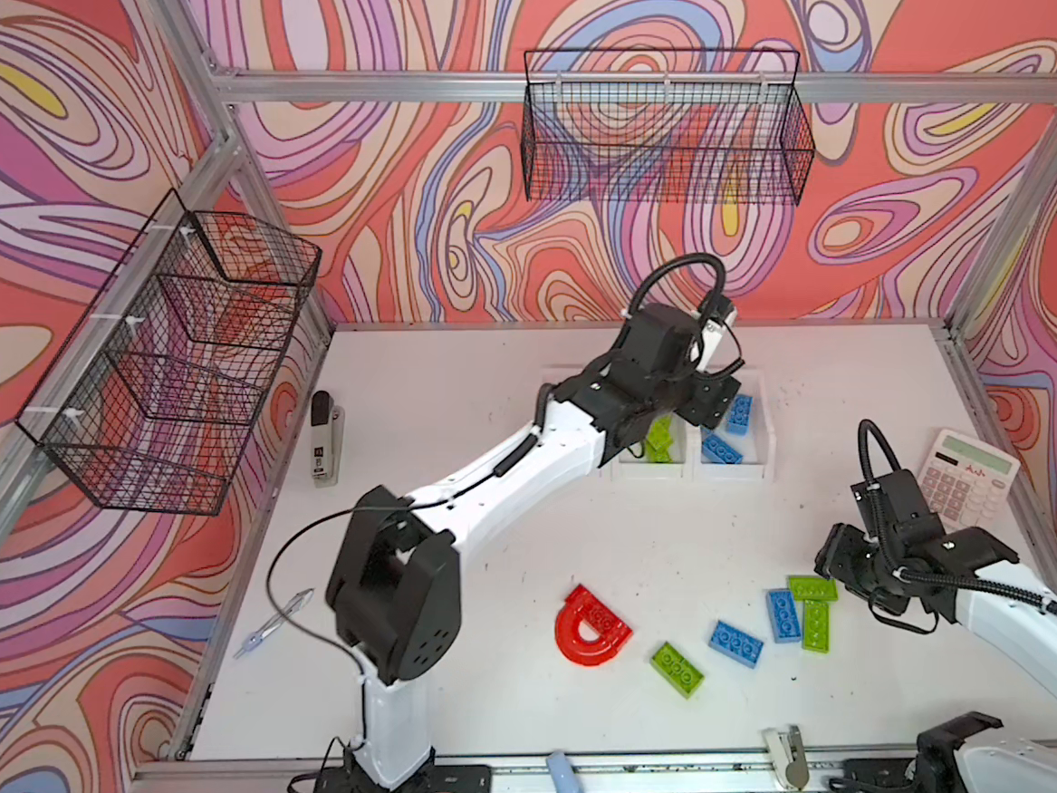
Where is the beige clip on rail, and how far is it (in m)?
(790, 766), 0.752 m
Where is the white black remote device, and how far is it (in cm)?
(327, 420), 104.3 cm
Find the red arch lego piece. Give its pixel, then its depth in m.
(587, 633), 0.864 m
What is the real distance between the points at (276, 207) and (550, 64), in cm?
49.8
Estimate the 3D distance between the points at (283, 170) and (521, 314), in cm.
45.5
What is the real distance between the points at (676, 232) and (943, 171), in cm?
43.3
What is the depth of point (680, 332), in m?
0.652
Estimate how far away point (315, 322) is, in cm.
123.2
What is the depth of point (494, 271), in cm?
119.7
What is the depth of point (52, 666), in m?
0.661
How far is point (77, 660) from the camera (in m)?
0.689
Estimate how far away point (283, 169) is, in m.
1.028
